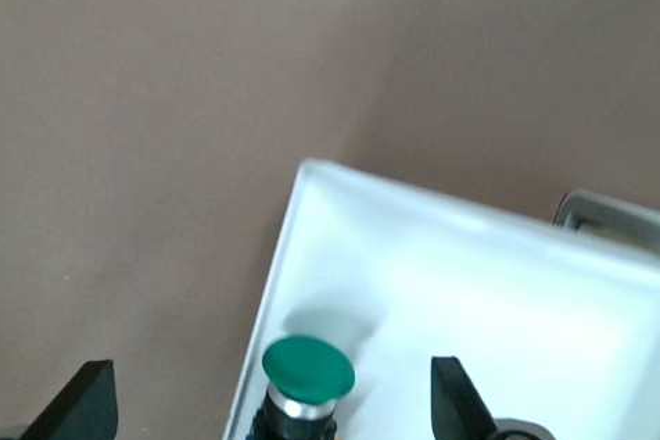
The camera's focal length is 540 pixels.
Query: does the button at (304, 396) fall within 76 mm of gripper tips
Result: Yes
